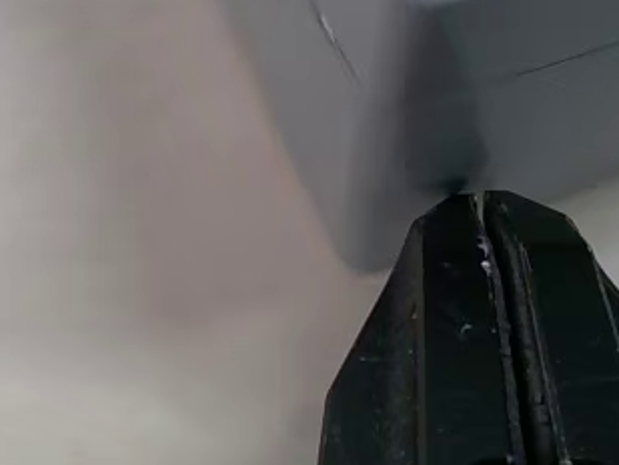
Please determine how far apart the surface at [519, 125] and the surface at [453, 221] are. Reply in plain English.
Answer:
Measured in 3D, the distance from the surface at [519, 125] to the surface at [453, 221] is 0.5 inches.
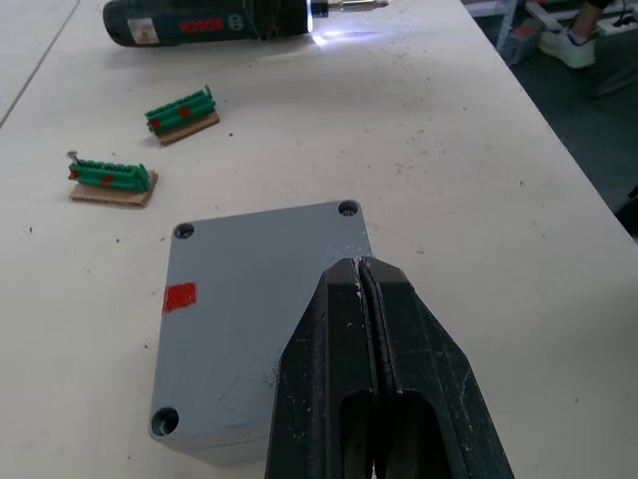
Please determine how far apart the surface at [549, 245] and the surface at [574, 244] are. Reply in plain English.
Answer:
Measured in 3D, the distance from the surface at [549, 245] to the surface at [574, 244] is 0.5 inches.
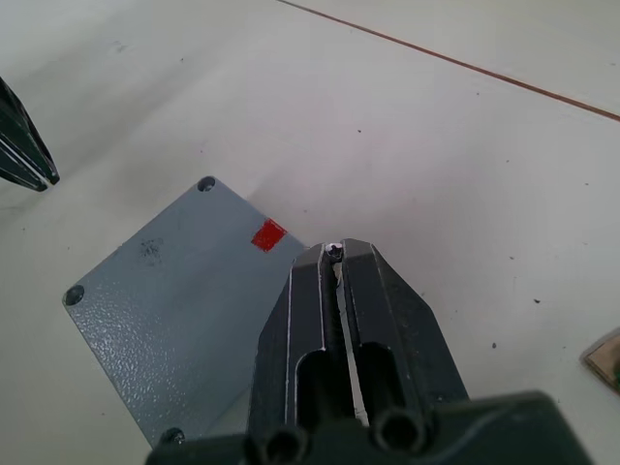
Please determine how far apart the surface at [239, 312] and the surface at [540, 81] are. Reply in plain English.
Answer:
Measured in 3D, the distance from the surface at [239, 312] to the surface at [540, 81] is 8.6 inches.
